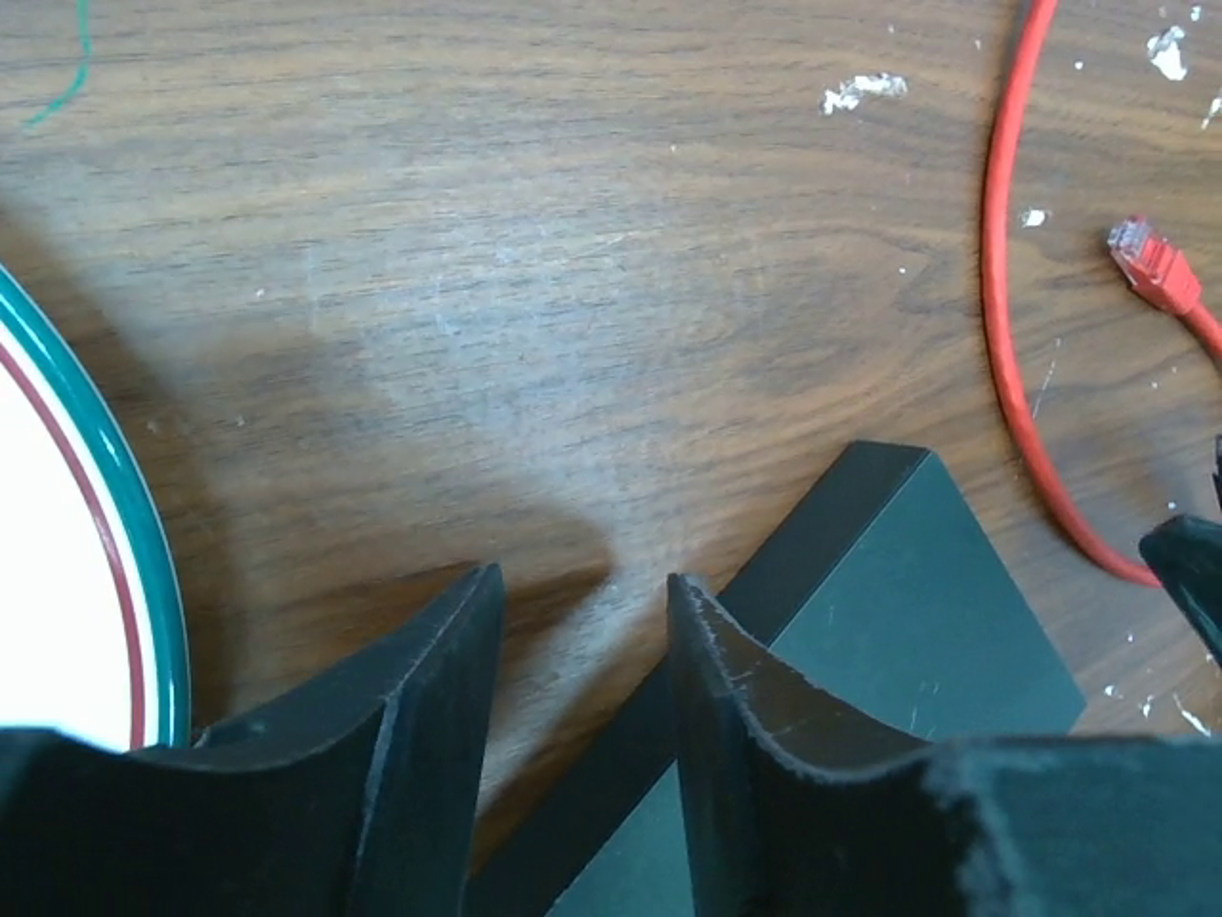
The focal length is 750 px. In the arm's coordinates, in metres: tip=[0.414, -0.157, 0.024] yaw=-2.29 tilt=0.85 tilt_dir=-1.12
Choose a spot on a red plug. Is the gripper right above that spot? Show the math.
Red plug: at (1159, 276)
Going straight down, the gripper lands at: (561, 574)
Error right in the picture ≈ 0.189 m
Error up in the picture ≈ 0.076 m
Picture right, in the arm's axes = (cos(yaw), sin(yaw)) = (cos(-2.29), sin(-2.29)) = (-0.659, -0.752)
Picture up, in the arm's axes = (-sin(yaw), cos(yaw)) = (0.752, -0.659)
Move = error right × picture right + error up × picture up = 0.189 × (-0.659, -0.752) + 0.076 × (0.752, -0.659) = (-0.067, -0.192) m
Goal = tip + move = (0.414, -0.157) + (-0.067, -0.192) = (0.347, -0.349) m
Length of the move = √((-0.067)² + (-0.192)²) = 0.203 m
Lined up (within 0.02 m)? 0.203 ≥ 0.02, so no
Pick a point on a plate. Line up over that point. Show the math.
Plate: at (90, 606)
Going straight down, the gripper lands at: (561, 574)
Error right in the picture ≈ -0.080 m
Error up in the picture ≈ 0.006 m, after correcting for the viewing angle (in raw pixels, the point is below the landing spot)
Picture right, in the arm's axes = (cos(yaw), sin(yaw)) = (cos(-2.29), sin(-2.29)) = (-0.659, -0.752)
Picture up, in the arm's axes = (-sin(yaw), cos(yaw)) = (0.752, -0.659)
Move = error right × picture right + error up × picture up = -0.080 × (-0.659, -0.752) + 0.006 × (0.752, -0.659) = (0.057, 0.056) m
Goal = tip + move = (0.414, -0.157) + (0.057, 0.056) = (0.471, -0.101) m
Length of the move = √(0.057² + 0.056²) = 0.080 m
Lined up to begin with (within 0.02 m)? 0.080 ≥ 0.02, so no
